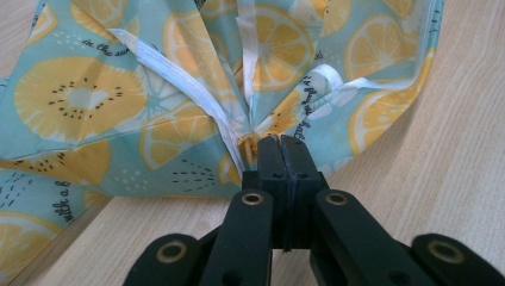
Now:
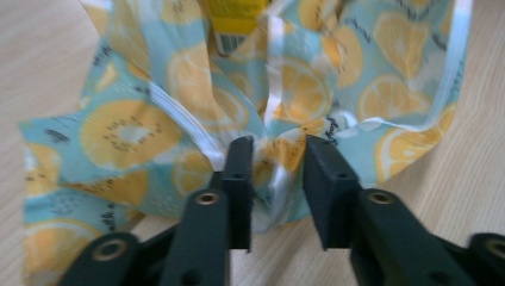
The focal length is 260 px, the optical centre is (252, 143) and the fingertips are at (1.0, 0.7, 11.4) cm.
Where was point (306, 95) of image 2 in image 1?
[286, 48]
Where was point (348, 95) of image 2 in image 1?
[333, 44]
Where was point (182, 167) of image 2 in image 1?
[152, 135]
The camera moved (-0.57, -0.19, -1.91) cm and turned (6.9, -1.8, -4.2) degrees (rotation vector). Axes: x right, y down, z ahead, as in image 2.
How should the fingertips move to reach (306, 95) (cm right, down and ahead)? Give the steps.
Match in image 1: (286, 48)
Lens distortion: small
Without the rotation = (286, 48) rotated by (-6.9, 1.8, 4.2) degrees = (299, 85)
Parallax in y = 85 - 95 = -10 px
Pixels from centre = 85 - 143 = -58 px
Depth = (focal length * move down - pixels from centre * move ahead) / parallax = (260 * (-0.19) - (-58) * (-1.91)) / (-10) = (-49.4 - 110.78) / (-10) = -160.18 / (-10) = 16.0 cm
Right of the camera = (x - centre x) * depth / focal length = (306 - 252) * 16.0 / 260 = 3.3 cm
Down from the camera = (y - centre y) * depth / focal length = (95 - 143) * 16.0 / 260 = -3.0 cm
Offset = (right, down, depth) - fingertips = (3.3, -3.0, 16.0) - (1.0, 0.7, 11.4) = (2.3, -3.7, 4.6) cm
Is that point where the fingertips would close? no
